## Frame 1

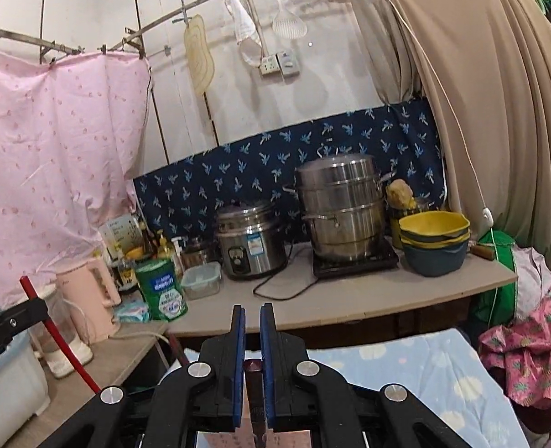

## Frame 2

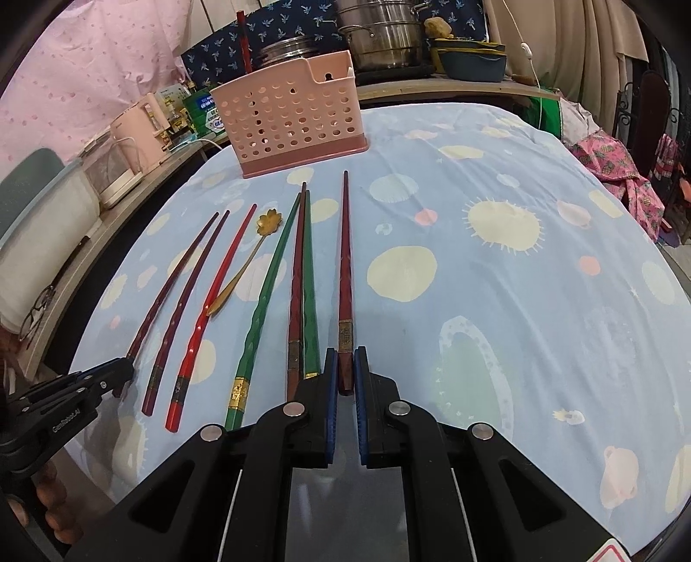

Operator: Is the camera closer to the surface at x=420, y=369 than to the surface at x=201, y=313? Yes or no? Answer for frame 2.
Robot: Yes.
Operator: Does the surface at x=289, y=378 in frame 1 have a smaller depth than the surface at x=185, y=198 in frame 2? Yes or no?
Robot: Yes.
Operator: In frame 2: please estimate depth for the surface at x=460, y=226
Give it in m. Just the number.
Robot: 0.184
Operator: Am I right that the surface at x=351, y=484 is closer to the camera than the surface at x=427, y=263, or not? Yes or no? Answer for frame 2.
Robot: Yes.
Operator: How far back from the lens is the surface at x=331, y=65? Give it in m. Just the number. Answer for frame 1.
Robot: 1.173
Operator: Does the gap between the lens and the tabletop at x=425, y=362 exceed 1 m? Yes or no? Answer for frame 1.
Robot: No.
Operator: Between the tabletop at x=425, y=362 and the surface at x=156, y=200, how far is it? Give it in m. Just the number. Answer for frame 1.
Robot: 1.304
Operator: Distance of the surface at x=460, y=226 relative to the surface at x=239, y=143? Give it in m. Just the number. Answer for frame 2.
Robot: 0.305
